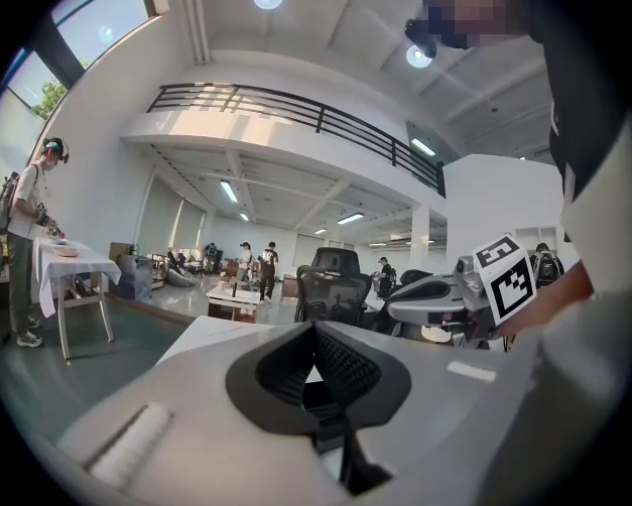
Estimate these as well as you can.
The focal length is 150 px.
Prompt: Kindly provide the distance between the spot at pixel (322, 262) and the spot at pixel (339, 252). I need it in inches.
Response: Best guess: 5.9 in.

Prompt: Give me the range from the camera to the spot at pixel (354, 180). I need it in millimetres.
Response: About 2290 mm from the camera.

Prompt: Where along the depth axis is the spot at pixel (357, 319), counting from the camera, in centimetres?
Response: The camera is 116.2 cm from the spot at pixel (357, 319).

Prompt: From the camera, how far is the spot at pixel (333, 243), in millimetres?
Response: Looks like 5396 mm.

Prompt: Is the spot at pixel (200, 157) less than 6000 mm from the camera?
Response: Yes.

